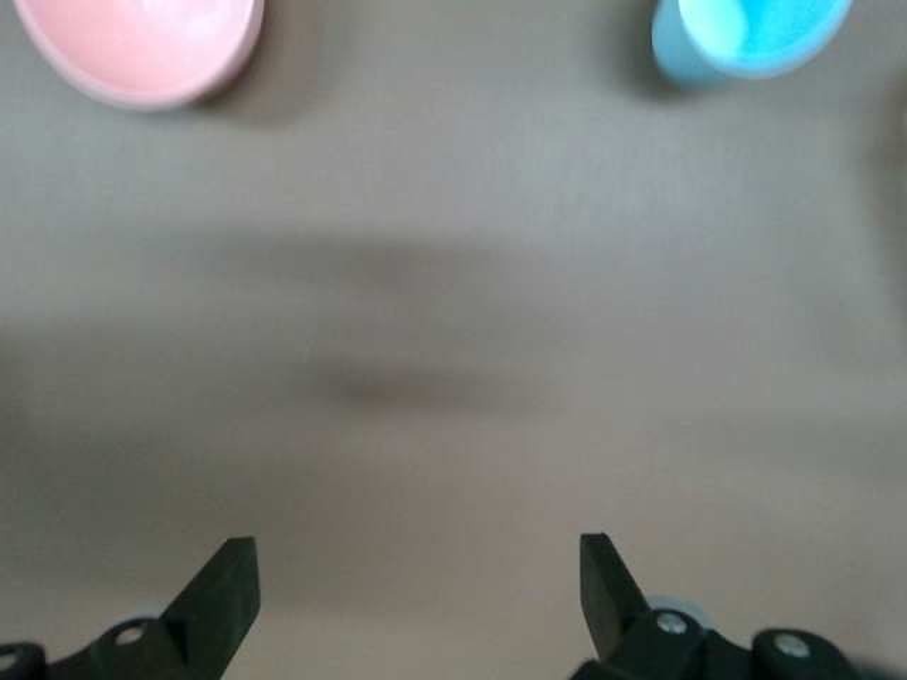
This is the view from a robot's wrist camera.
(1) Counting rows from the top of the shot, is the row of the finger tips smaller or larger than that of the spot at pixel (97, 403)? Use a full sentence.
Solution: The row number is larger for the finger tips.
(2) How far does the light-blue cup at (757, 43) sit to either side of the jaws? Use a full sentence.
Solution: The left/right displacement of the light-blue cup at (757, 43) relative to the tool tip is 17.8 centimetres right.
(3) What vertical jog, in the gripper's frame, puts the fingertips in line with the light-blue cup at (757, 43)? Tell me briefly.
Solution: Go 20.8 centimetres up.
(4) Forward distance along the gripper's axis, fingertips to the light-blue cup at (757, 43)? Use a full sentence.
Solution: Along the tool axis, the light-blue cup at (757, 43) sits beyond the tool tip by 16.0 centimetres.
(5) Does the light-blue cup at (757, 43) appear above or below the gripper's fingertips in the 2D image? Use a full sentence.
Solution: The light-blue cup at (757, 43) appears above the gripper's fingertips in the 2D image.
